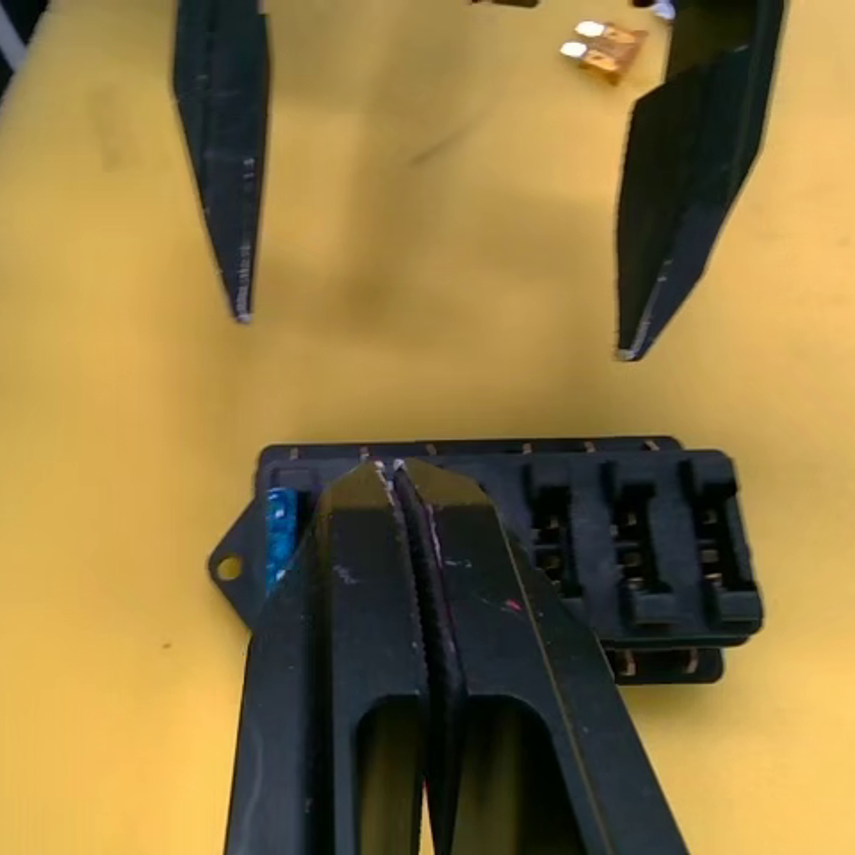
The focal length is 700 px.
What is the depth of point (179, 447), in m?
0.158
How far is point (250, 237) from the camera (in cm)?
12.2
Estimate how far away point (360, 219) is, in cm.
17.8
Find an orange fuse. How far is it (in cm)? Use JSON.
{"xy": [601, 48], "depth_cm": 19.4}
